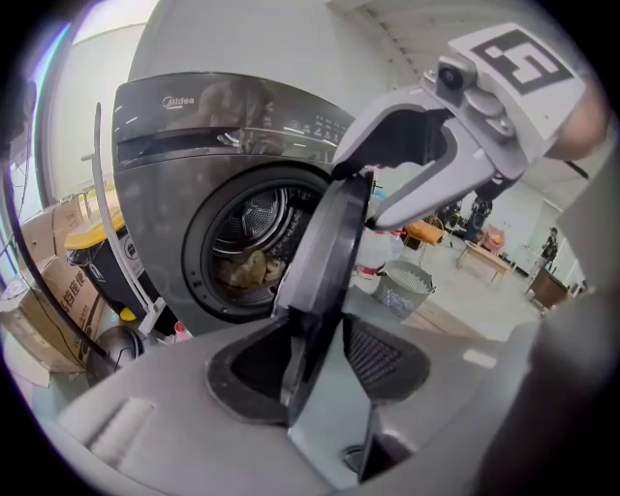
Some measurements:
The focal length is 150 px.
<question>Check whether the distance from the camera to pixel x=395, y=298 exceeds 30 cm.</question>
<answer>yes</answer>
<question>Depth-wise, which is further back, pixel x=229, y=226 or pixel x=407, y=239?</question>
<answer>pixel x=407, y=239</answer>
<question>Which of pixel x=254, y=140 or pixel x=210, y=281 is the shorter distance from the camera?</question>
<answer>pixel x=254, y=140</answer>
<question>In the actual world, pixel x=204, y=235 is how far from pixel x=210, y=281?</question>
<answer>10.7 cm</answer>
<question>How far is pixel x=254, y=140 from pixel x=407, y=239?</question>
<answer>268.7 cm</answer>
